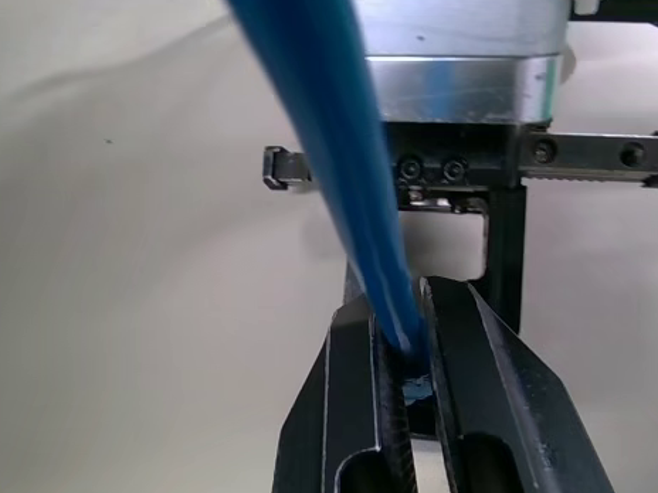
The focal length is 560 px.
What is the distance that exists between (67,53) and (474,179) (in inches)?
8.36

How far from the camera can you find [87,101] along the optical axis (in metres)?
0.249

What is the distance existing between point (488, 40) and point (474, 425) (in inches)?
2.42

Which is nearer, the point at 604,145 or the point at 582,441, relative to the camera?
the point at 582,441

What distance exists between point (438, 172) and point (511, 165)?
0.017 meters

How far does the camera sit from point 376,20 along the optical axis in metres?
0.093

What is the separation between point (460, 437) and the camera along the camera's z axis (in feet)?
0.201

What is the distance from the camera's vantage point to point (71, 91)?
25.2 cm

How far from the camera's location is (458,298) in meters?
0.083

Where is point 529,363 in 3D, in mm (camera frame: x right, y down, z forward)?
(26, 15, 70)

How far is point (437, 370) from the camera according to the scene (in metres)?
0.071

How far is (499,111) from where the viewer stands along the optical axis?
97 mm

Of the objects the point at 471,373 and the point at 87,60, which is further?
the point at 87,60

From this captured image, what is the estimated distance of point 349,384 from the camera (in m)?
0.071

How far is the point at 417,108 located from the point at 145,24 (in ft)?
0.661

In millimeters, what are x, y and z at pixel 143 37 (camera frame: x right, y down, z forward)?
(-82, -93, 258)

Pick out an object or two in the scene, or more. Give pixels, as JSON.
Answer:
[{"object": "blue cable", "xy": [335, 148]}]
